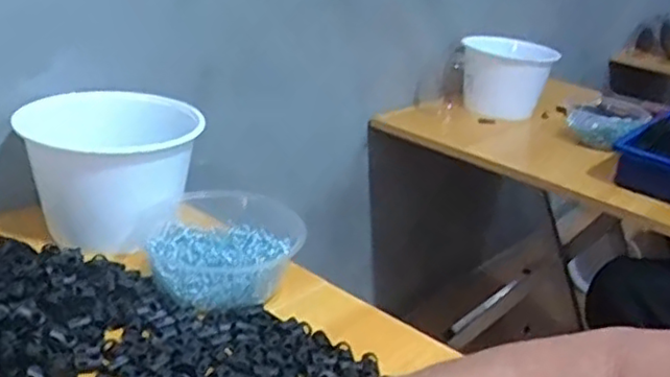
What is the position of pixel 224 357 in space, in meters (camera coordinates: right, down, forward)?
(-0.081, 0.124, 0.501)

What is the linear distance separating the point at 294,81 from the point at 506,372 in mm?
691

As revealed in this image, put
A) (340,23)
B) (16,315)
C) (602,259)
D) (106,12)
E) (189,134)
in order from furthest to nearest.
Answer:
1. (602,259)
2. (340,23)
3. (106,12)
4. (189,134)
5. (16,315)

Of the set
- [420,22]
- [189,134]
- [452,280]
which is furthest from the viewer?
[452,280]

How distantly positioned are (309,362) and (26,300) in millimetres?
219

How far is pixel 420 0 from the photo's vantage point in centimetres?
111.3

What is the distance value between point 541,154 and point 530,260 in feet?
1.68

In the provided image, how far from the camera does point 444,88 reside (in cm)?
120.7

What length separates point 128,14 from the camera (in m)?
0.72

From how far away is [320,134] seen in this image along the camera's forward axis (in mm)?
1016

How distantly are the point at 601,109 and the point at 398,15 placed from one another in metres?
0.41

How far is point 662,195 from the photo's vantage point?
35.66 inches

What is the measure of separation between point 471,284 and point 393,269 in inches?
7.55

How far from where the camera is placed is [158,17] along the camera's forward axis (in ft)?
2.49

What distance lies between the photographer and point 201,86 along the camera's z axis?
0.84 metres

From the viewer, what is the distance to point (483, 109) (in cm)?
123.9

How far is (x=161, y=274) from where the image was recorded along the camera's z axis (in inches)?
22.24

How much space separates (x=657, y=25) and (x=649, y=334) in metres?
1.84

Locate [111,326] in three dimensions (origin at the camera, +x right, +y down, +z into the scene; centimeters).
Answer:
(-17.1, 10.6, 52.3)

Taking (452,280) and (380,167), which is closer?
(380,167)

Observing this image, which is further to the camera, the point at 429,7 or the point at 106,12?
the point at 429,7

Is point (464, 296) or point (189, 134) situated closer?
point (189, 134)

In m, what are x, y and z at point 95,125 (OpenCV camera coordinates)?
(-0.216, -0.057, 0.617)
